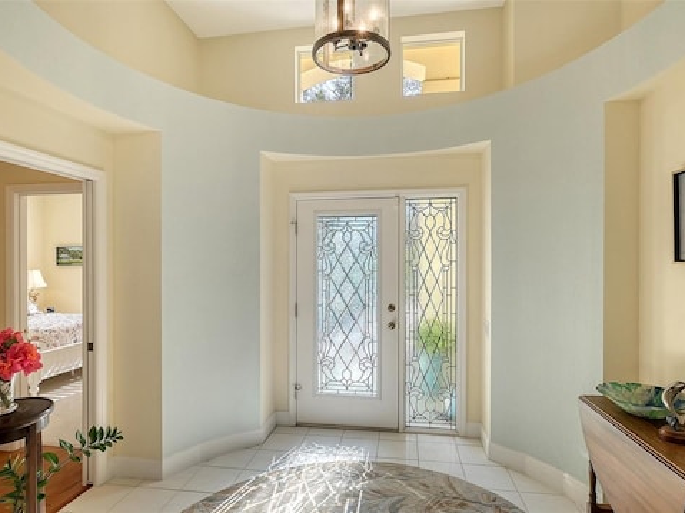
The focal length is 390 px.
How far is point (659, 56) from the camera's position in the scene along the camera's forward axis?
1.88m

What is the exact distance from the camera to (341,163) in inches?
136

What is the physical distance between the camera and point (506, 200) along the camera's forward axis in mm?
2814

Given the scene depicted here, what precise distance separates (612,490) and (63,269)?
672cm

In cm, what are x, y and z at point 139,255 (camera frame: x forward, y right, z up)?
(264, -138, 1)

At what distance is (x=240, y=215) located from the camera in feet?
10.0

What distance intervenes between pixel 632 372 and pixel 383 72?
2848 mm

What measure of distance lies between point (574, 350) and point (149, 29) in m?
3.75

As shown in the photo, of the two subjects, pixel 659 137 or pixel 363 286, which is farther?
pixel 363 286

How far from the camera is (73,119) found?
7.72 ft

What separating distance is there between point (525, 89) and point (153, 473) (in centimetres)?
362

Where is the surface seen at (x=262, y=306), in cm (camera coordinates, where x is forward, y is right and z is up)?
(322, -66, -41)

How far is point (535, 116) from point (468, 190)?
800 millimetres

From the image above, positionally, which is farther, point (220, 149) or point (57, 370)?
point (57, 370)

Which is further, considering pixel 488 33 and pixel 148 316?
pixel 488 33

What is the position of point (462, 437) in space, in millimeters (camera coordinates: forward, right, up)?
(3307, 996, -1512)

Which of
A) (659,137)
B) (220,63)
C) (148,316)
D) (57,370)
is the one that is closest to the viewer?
(659,137)

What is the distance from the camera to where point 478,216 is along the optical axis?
3.28 metres

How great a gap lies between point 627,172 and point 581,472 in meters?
1.77

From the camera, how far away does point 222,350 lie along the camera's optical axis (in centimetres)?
299

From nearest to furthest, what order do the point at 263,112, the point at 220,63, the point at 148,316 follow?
the point at 148,316
the point at 263,112
the point at 220,63

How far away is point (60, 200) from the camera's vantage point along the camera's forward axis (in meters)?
5.80

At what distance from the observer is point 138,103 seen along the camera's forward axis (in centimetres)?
247
